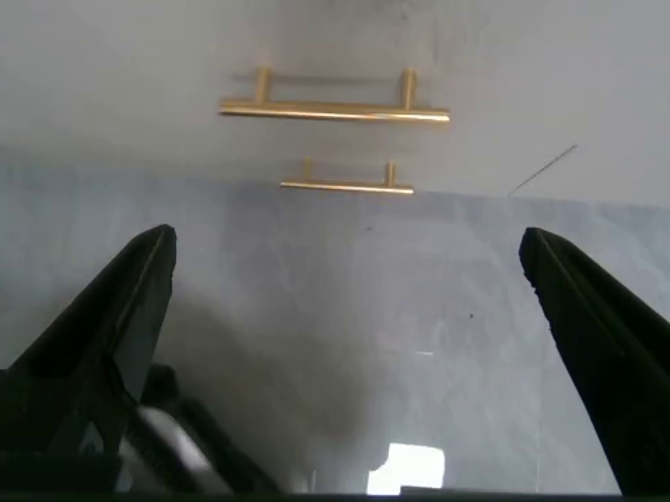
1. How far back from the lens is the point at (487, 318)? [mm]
699 millimetres
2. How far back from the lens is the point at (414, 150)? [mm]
464 millimetres
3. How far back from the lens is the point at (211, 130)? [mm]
441 millimetres
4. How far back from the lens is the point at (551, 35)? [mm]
250 millimetres
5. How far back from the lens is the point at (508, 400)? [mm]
706 millimetres
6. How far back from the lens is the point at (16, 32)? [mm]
277 millimetres
